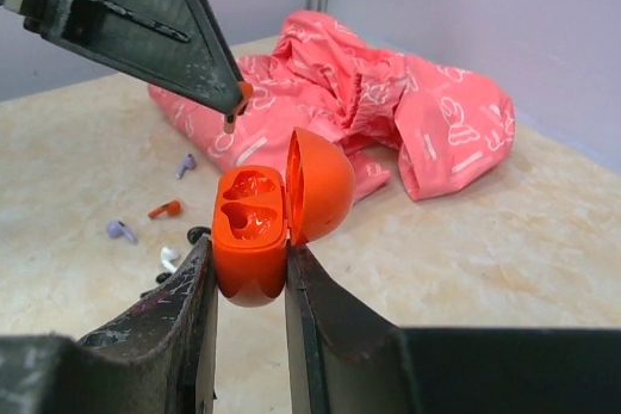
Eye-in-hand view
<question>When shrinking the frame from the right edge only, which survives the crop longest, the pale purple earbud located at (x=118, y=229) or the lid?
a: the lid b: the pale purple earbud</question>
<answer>b</answer>
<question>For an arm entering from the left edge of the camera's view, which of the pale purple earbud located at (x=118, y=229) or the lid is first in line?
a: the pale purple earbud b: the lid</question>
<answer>a</answer>
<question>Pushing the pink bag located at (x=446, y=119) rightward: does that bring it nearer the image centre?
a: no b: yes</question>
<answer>a</answer>
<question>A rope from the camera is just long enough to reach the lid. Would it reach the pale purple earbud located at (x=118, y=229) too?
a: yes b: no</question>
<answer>b</answer>
